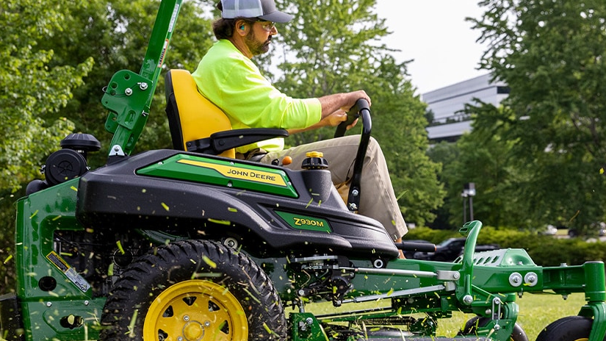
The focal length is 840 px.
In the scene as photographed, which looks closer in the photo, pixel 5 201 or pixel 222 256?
pixel 222 256

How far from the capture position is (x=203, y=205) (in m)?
3.73

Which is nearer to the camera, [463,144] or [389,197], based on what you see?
[389,197]

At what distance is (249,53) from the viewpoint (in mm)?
4452

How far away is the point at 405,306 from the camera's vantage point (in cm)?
444

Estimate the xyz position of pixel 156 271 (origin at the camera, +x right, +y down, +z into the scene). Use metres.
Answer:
(-0.62, 0.43, 3.61)

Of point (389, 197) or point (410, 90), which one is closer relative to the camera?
point (389, 197)

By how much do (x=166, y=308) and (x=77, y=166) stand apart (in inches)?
31.9

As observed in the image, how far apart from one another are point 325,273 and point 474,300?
0.86 meters

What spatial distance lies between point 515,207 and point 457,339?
103ft

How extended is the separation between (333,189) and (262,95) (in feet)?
1.87

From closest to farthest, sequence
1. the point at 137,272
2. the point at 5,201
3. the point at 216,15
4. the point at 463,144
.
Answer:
the point at 137,272 < the point at 5,201 < the point at 216,15 < the point at 463,144

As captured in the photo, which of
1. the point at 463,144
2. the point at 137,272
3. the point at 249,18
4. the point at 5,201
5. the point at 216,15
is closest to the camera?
the point at 137,272

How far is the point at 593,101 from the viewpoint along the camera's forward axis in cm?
3069

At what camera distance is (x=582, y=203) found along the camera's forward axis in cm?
2901

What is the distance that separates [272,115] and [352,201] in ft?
1.98

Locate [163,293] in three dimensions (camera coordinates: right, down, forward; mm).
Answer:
(-600, 530, 3658)

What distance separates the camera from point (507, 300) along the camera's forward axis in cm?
440

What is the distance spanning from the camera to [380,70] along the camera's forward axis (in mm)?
27390

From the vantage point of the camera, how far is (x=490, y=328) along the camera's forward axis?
431cm

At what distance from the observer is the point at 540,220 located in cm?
3180

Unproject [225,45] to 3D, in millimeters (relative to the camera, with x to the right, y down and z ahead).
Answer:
(-385, -623, 4231)

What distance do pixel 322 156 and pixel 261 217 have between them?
49 cm
